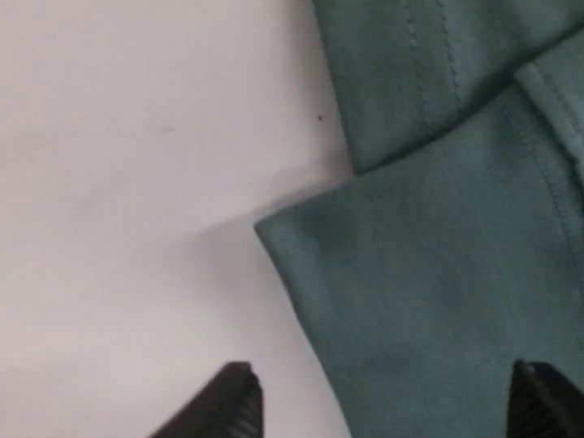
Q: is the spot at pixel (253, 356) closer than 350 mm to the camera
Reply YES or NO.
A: YES
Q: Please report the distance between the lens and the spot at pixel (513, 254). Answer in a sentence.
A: It's roughly 136 mm from the lens.
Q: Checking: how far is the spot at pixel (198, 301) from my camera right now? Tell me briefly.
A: 147 mm from the camera.
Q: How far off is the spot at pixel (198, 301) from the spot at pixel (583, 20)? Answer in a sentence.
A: It comes to 89 mm.
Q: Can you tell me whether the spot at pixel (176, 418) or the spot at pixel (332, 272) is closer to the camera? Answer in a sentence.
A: The spot at pixel (176, 418) is in front.
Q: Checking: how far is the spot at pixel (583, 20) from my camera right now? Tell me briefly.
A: Looks like 127 mm.
